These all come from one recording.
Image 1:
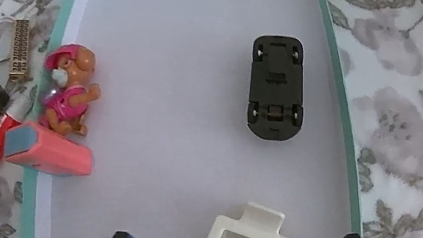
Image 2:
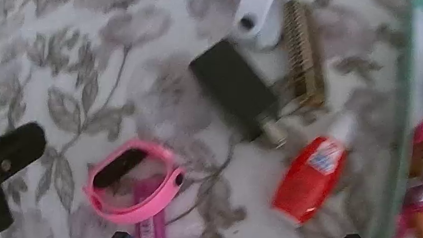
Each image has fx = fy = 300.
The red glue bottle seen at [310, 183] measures 2.8 cm across.
